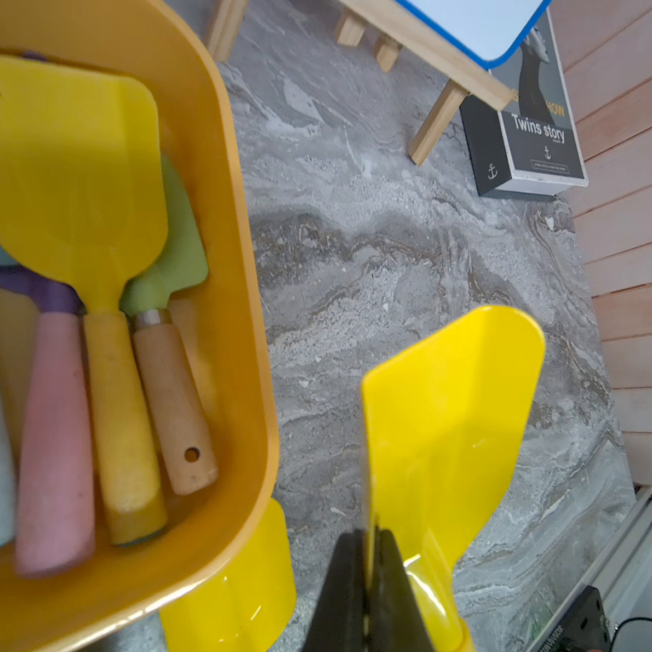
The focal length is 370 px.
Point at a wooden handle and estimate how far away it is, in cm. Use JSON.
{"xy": [182, 430], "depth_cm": 17.8}
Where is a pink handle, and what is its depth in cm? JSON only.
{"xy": [54, 498], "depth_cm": 14.6}
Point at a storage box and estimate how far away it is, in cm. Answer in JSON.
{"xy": [525, 156], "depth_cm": 38.3}
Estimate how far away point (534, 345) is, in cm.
10.8
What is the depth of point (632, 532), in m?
0.504
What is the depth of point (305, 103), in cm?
28.3
